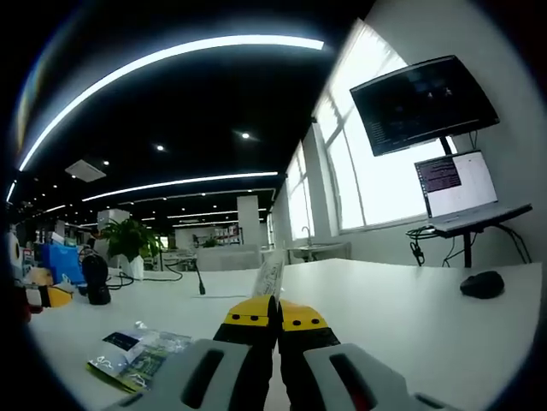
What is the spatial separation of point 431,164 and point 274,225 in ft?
15.72

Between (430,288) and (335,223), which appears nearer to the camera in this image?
(430,288)

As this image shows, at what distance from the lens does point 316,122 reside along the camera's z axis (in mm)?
2512

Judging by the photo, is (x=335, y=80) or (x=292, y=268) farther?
(x=335, y=80)

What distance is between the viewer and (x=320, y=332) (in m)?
0.07

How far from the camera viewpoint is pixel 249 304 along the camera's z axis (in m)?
0.09

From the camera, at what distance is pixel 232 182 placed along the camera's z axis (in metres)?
4.80

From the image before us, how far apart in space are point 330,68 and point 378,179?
1623 mm

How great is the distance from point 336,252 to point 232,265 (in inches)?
45.95

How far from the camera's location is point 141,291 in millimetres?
444

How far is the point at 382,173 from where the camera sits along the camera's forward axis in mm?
1365

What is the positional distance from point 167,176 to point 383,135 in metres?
4.52

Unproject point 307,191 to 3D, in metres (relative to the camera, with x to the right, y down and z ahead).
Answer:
(0.438, -0.361, 3.284)

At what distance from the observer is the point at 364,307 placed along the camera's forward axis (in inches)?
11.56

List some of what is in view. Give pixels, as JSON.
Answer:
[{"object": "sheet packet", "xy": [270, 278]}]

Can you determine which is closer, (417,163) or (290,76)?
(417,163)

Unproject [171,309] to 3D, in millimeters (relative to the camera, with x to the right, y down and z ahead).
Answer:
(-278, 245, 337)

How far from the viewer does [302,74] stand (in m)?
2.02
